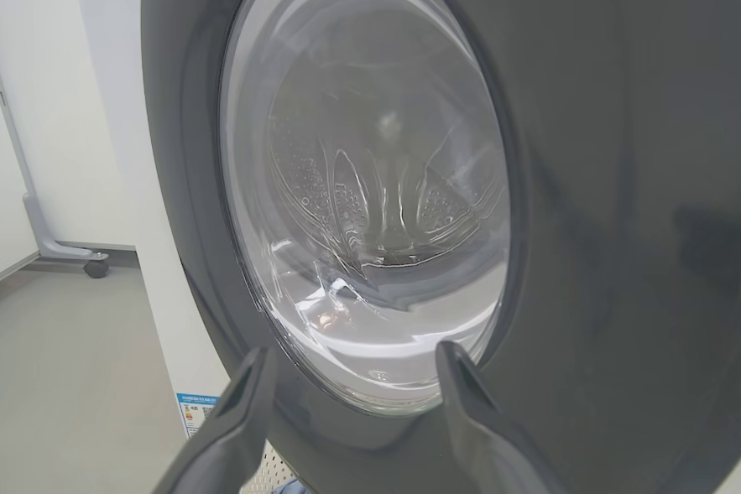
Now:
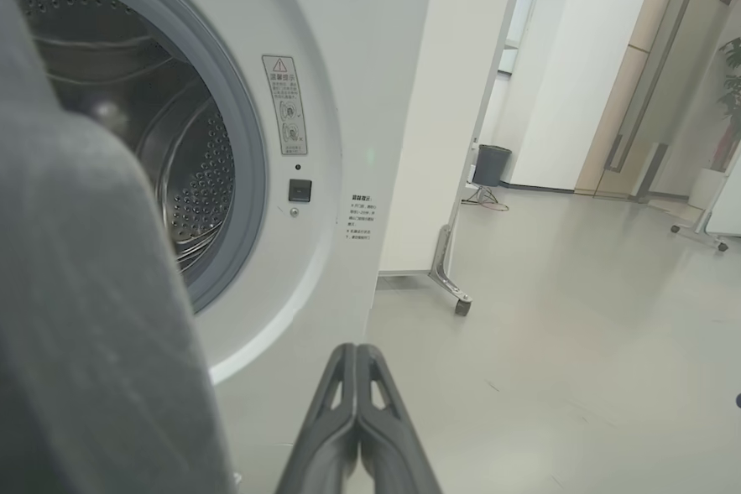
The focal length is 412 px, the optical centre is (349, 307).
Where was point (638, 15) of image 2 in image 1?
out of view
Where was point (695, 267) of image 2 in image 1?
out of view
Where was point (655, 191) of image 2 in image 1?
out of view
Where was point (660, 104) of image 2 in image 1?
out of view
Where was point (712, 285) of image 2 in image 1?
out of view
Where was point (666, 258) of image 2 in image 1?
out of view
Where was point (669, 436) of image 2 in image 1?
out of view
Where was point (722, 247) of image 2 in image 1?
out of view
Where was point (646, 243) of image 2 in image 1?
out of view
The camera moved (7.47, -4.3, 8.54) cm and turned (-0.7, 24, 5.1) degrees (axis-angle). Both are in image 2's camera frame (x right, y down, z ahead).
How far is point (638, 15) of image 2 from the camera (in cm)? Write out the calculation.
Same point in image 1: out of view, so can't triangulate
Depth by eye ≈ 296.4 cm
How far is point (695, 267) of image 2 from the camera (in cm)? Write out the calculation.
Same point in image 1: out of view, so can't triangulate
Depth by eye ≈ 227.0 cm
